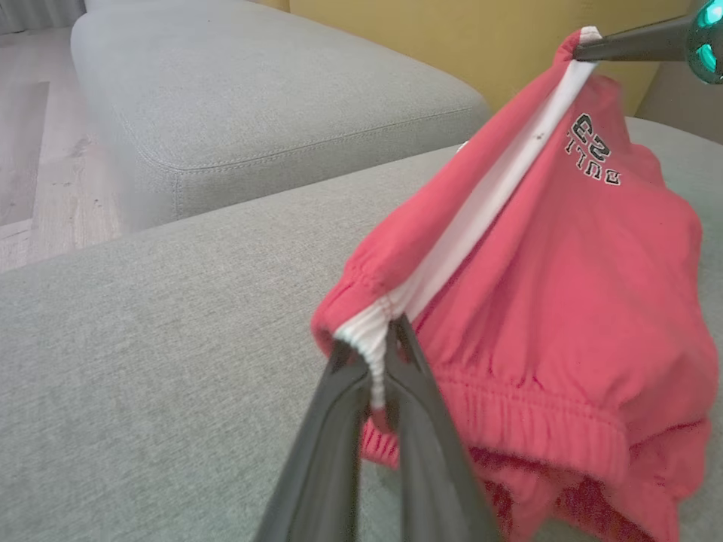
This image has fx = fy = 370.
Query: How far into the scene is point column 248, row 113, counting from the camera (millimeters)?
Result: 461
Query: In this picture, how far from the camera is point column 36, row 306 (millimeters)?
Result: 186
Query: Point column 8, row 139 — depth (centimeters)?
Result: 118.7
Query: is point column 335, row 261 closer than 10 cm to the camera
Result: No
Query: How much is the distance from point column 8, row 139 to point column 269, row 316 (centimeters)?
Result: 154.6
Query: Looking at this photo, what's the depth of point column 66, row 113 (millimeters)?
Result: 1345
